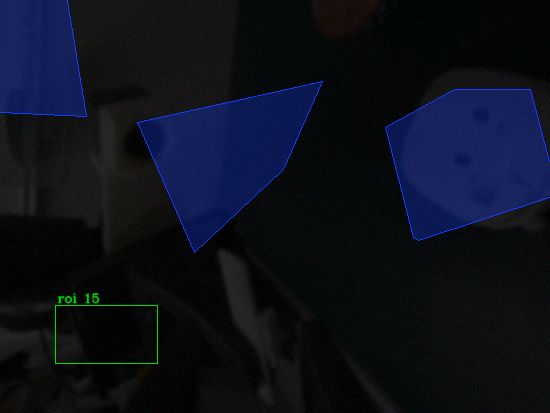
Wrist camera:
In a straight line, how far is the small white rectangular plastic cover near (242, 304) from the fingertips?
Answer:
The distance separating the small white rectangular plastic cover near (242, 304) from the fingertips is 0.5 inches.
